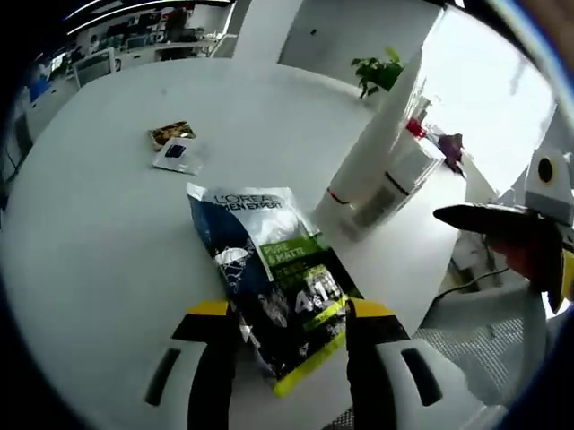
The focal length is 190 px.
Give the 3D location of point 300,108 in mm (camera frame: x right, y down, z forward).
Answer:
(21, -246, 393)

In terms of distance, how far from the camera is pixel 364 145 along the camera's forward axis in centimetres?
13.5

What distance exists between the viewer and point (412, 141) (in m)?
0.118

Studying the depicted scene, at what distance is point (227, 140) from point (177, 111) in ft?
0.459

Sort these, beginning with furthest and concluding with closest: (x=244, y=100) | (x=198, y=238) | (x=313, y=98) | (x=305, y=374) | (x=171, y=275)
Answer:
(x=313, y=98)
(x=244, y=100)
(x=198, y=238)
(x=171, y=275)
(x=305, y=374)

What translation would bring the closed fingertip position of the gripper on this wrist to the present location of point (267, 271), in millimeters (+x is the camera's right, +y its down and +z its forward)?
(-14, -10, 5)

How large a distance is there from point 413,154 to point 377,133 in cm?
3.3

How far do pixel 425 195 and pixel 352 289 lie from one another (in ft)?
1.077

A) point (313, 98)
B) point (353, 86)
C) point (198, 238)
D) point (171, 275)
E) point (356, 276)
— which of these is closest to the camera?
point (171, 275)

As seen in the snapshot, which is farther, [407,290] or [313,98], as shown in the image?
[313,98]

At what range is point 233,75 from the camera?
0.463 metres

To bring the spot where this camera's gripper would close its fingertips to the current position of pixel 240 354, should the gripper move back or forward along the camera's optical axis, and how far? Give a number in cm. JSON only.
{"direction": "back", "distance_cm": 2.6}

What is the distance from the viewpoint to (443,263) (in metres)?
0.227

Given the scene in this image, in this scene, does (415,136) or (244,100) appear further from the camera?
(244,100)

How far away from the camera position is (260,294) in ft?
0.390

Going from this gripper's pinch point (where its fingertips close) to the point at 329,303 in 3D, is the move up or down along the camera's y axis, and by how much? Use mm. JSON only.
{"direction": "down", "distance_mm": 19}

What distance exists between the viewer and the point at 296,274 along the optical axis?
0.456 ft

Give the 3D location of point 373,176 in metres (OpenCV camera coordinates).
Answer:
(0.070, -0.032, 0.148)

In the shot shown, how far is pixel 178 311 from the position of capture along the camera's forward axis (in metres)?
0.105

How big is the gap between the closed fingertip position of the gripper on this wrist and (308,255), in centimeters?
3.9

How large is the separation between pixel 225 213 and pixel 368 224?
0.426 ft

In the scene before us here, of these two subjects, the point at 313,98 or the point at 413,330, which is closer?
the point at 413,330

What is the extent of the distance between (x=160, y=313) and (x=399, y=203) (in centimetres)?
21.1

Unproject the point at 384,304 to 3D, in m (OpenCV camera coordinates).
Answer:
(0.093, 0.089, 0.157)

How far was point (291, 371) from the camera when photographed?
0.093 meters

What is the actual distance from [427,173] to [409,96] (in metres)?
0.064

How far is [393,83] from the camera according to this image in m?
0.599
